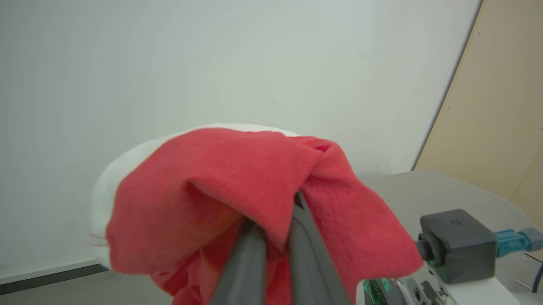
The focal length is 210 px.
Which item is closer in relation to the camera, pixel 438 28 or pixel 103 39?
pixel 103 39

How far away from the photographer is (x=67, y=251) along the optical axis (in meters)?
0.561

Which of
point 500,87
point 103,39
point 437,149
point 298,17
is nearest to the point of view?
point 103,39

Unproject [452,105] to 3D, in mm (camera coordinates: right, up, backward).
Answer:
(1093, 344, -1213)

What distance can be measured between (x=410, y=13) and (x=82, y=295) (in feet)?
5.477

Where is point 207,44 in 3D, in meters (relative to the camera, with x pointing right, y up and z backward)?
(-0.181, 0.329, -0.569)

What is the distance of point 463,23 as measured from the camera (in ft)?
4.066

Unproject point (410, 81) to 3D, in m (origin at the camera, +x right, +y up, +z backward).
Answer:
(0.785, 0.462, -1.151)

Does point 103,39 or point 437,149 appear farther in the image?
point 437,149

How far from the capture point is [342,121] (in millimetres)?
984

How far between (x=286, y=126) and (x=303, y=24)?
352 mm

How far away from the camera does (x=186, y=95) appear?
1.933ft

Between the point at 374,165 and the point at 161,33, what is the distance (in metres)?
1.261

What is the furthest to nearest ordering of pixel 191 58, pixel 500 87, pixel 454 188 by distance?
1. pixel 500 87
2. pixel 454 188
3. pixel 191 58

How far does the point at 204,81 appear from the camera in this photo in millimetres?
602

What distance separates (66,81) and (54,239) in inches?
16.93

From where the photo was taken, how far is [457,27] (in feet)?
4.001

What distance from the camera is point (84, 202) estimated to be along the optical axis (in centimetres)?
54.3

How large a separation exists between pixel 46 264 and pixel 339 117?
3.786ft

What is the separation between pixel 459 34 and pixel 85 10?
1.894 meters

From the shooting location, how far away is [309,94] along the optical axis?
82.0cm

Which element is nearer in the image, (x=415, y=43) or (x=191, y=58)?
(x=191, y=58)

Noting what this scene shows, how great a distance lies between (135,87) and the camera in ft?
1.698
